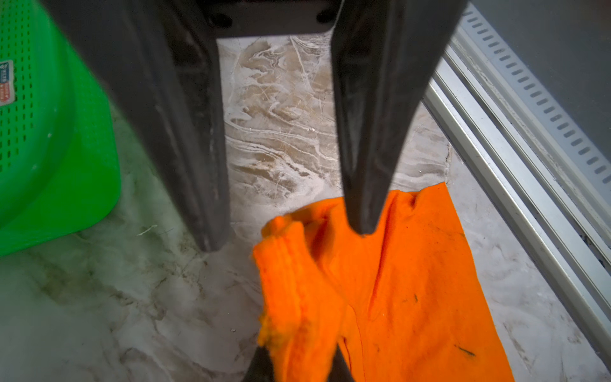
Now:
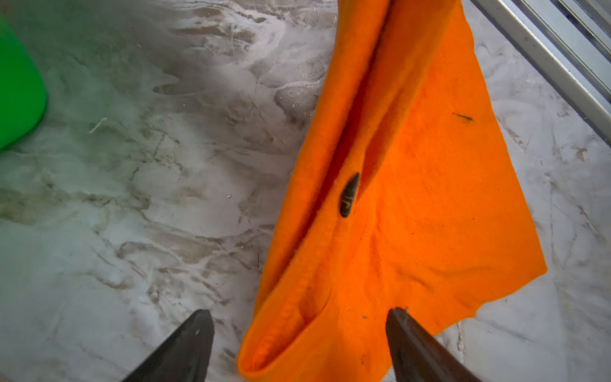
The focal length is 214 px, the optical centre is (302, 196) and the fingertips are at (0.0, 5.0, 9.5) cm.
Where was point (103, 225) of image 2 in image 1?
[119, 324]
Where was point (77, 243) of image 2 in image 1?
[91, 335]
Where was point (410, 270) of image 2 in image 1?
out of view
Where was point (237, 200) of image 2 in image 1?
[240, 337]
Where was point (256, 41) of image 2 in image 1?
[296, 191]
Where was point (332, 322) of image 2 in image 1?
out of view
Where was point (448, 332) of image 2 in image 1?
out of view
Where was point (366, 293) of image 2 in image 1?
out of view
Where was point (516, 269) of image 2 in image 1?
out of view
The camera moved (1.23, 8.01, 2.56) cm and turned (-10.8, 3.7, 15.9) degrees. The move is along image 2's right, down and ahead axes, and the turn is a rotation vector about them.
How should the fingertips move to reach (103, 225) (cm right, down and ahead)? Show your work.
Same point in image 1: (119, 324)
Lens distortion: small
With the camera's turn undone = (119, 324) rotated by (10.8, -3.7, -15.9) degrees = (151, 322)
Shift in y = 322 − 225 = 97 px
Pixels from centre = 322 − 196 = 126 px
Depth = (focal length × move down − pixels from centre × move ahead) / shift = (214 × 8.01 − 126 × 2.56) / 97 = (1714.14 − 322.56) / 97 = 1391.58 / 97 = 14.3 cm
Right of the camera = (x − centre x) × depth / focal length = (103 − 302) × 14.3 / 214 = -13.3 cm
Down from the camera = (y − centre y) × depth / focal length = (225 − 196) × 14.3 / 214 = 1.9 cm
From the fingertips = (right, down, depth) − fingertips = (-13.3, 1.9, 14.3) − (0.0, 5.0, 9.5) = (-13.3, -3.1, 4.8) cm
Between the fingers? no
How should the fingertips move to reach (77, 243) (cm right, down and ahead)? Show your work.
Same point in image 1: (91, 335)
Lens distortion: small
With the camera's turn undone = (91, 335) rotated by (10.8, -3.7, -15.9) degrees = (129, 338)
Shift in y = 338 − 243 = 95 px
Pixels from centre = 338 − 196 = 142 px
Depth = (focal length × move down − pixels from centre × move ahead) / shift = (214 × 8.01 − 142 × 2.56) / 95 = (1714.14 − 363.52) / 95 = 1350.62 / 95 = 14.2 cm
Right of the camera ≈ -15.0 cm
Down from the camera ≈ 2.9 cm
From the fingertips = (right, down, depth) − fingertips = (-15.0, 2.9, 14.2) − (0.0, 5.0, 9.5) = (-15.0, -2.1, 4.7) cm
Between the fingers? no
